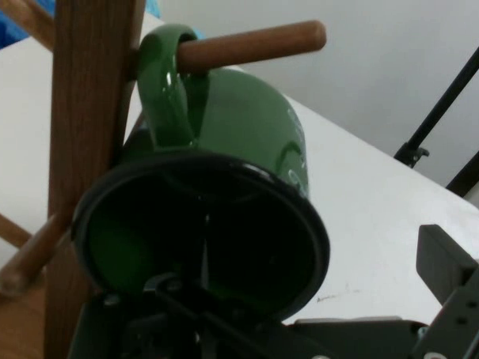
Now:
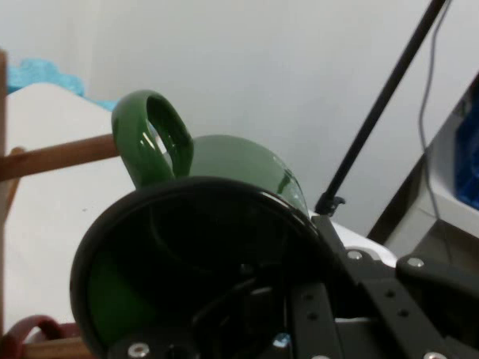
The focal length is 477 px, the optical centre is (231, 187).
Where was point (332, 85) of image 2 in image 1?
[427, 23]
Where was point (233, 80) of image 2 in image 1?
[315, 12]
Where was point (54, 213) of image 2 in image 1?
hidden
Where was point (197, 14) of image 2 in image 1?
out of view
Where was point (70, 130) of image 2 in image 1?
hidden
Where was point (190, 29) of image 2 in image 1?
out of view
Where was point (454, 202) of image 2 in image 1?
out of view
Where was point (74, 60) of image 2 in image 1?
out of view
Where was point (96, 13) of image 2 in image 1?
out of view
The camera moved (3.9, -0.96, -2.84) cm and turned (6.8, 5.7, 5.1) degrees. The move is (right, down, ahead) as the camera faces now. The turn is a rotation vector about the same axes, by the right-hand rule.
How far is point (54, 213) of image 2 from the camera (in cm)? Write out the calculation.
Match in image 1: hidden, so can't triangulate
Estimated depth ≈ 51.5 cm
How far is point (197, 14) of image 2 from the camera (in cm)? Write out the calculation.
Match in image 1: out of view, so can't triangulate
Estimated depth ≈ 98.6 cm
